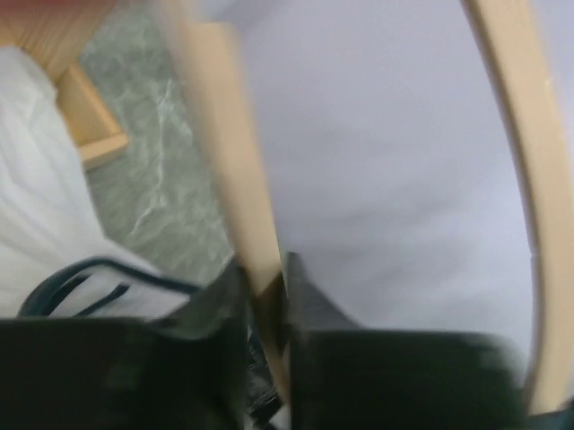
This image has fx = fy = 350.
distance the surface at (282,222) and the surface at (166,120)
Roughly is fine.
~0.28 meters

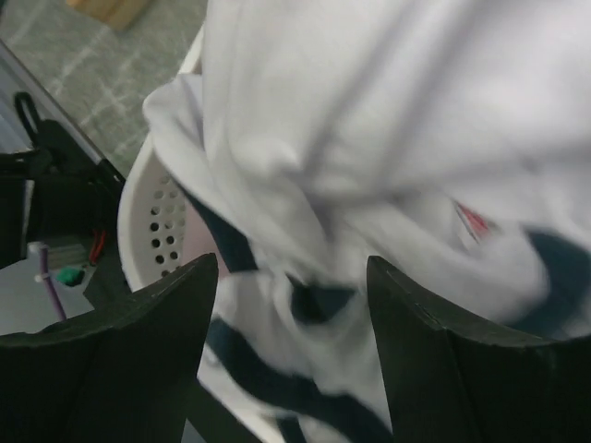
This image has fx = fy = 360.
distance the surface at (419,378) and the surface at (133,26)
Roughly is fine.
~0.38 meters

